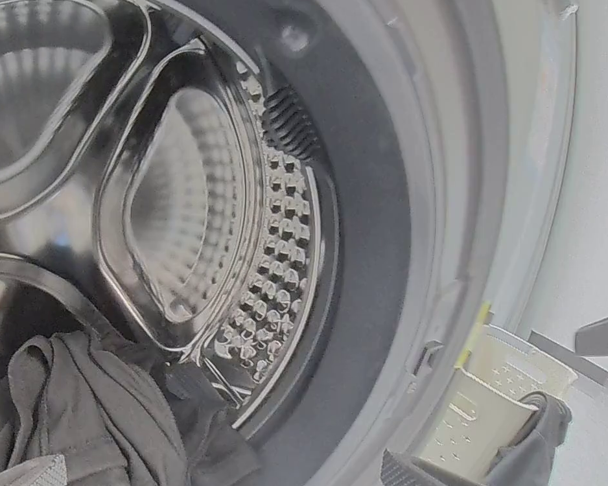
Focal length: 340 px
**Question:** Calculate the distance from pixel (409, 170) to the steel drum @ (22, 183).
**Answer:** Around 31.3 cm.

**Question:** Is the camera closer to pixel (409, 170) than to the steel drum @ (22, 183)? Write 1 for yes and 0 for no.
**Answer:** 1

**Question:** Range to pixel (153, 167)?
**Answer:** Around 34.6 cm.

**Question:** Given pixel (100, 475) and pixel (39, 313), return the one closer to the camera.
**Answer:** Pixel (100, 475).

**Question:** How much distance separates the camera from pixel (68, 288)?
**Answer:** Around 29.2 cm.

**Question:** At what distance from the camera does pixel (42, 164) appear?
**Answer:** Around 24.9 cm.

